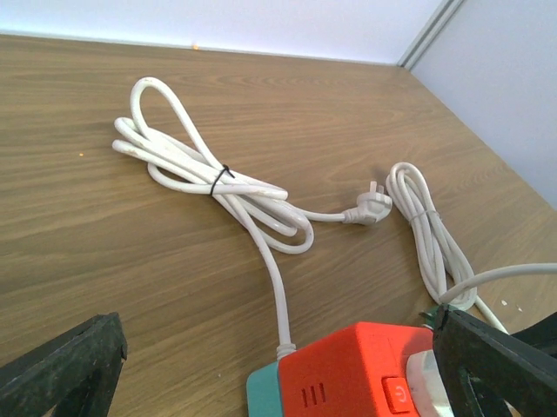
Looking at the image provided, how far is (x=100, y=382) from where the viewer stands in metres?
0.090

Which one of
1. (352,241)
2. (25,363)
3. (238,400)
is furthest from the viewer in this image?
(352,241)

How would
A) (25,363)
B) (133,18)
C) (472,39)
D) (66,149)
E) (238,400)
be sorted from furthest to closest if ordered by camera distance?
1. (472,39)
2. (133,18)
3. (66,149)
4. (238,400)
5. (25,363)

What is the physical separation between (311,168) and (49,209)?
9.37 inches

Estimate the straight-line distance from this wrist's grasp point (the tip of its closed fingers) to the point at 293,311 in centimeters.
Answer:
15.9

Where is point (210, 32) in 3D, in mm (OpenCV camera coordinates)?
(-86, -231, 436)

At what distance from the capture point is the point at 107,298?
20.1cm

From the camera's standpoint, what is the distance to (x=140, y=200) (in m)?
0.252

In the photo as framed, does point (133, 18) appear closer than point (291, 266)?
No

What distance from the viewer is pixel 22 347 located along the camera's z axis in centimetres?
17.0

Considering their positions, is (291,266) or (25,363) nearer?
(25,363)

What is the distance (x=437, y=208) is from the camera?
42.5 centimetres

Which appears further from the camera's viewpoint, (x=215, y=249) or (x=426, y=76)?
(x=426, y=76)

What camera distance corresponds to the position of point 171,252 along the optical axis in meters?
0.237

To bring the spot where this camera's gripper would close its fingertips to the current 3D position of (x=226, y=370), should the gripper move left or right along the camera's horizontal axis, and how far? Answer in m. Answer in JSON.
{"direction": "left", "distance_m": 0.031}

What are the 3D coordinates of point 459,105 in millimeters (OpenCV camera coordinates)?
(385, -225, 713)

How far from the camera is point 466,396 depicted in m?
0.085

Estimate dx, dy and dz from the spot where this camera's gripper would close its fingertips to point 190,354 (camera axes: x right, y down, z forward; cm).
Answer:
(-5.2, 5.0, 10.7)

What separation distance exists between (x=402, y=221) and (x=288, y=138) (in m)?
0.156

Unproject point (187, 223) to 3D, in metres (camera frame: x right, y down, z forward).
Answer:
(-0.067, 0.009, 0.257)

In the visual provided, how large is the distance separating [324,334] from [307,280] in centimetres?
4.4

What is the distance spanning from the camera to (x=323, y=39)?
561 mm

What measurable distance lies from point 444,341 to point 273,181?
0.802ft

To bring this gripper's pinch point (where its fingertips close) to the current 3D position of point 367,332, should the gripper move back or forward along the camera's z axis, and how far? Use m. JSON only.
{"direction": "forward", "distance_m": 0.046}

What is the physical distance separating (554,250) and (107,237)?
1.918ft

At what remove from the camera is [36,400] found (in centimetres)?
6.7

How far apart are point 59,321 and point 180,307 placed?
6.6 centimetres
